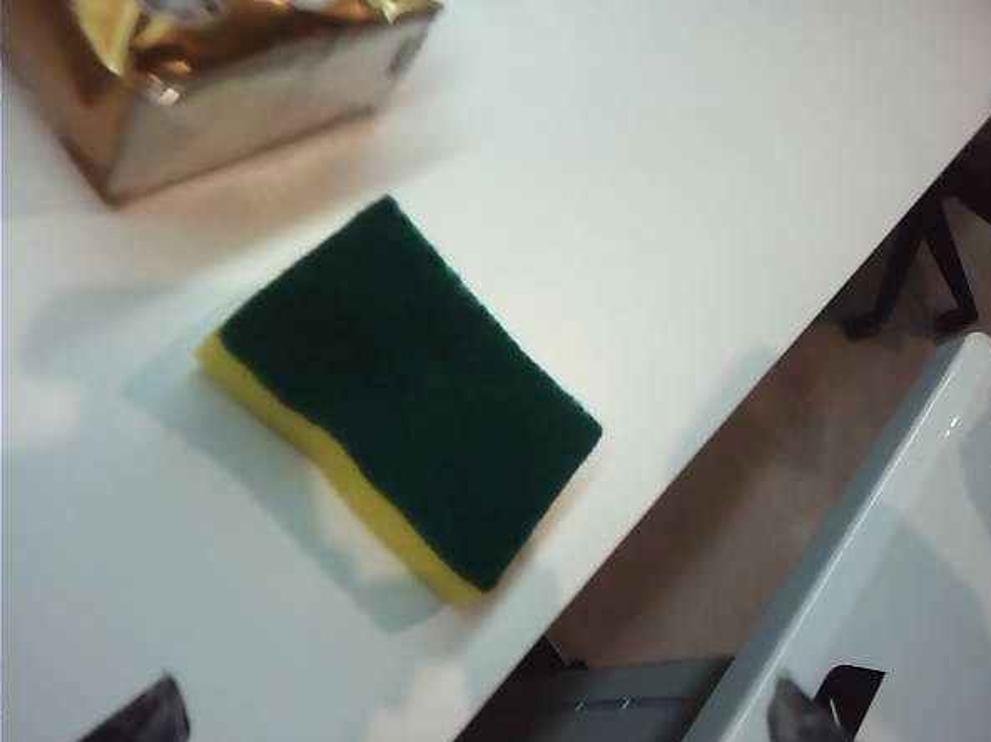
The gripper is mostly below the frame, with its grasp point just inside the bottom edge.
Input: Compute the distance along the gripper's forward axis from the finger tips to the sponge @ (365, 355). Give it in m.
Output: 0.127 m
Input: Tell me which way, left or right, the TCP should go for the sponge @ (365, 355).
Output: left
